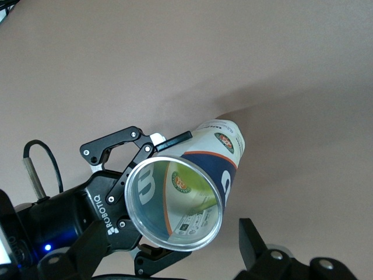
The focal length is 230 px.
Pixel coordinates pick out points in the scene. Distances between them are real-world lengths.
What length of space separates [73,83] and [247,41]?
1.112ft

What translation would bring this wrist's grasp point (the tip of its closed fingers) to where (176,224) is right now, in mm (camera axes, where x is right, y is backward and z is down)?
(2, -13, 6)

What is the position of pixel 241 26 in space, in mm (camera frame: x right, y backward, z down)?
(70, -293, -150)

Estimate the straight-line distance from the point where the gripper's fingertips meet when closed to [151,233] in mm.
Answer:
20

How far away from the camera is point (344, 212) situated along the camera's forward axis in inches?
12.46

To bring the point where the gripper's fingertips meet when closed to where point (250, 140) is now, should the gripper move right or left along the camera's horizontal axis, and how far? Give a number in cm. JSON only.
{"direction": "right", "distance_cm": 10.4}

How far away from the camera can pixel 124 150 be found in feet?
1.460

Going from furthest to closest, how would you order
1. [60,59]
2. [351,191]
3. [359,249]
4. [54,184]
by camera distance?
[54,184] → [60,59] → [359,249] → [351,191]

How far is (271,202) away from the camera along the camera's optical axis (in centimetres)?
35.3

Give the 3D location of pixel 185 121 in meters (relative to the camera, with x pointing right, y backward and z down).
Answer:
(-0.003, -0.369, -0.031)

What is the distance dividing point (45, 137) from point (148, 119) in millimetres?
307

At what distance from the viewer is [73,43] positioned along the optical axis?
411 mm

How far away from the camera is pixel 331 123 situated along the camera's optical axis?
28.8 centimetres

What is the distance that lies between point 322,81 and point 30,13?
20.60 inches

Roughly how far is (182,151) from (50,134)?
0.484 metres

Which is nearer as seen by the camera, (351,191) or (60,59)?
(351,191)

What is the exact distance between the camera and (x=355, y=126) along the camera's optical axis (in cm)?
27.9

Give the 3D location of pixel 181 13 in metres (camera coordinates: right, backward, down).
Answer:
(-0.009, -0.317, -0.180)

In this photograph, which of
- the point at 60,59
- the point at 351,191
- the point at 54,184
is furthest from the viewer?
the point at 54,184

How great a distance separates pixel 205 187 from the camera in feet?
0.614

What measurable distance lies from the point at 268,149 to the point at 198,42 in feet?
0.604

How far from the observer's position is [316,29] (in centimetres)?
26.3

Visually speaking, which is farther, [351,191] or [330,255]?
[330,255]

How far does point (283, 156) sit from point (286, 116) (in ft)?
0.194

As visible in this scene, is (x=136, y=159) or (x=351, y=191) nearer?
(x=136, y=159)

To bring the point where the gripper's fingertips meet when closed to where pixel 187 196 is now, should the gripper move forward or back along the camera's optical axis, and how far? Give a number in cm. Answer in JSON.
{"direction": "forward", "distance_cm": 2.6}

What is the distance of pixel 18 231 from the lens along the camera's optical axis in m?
0.163
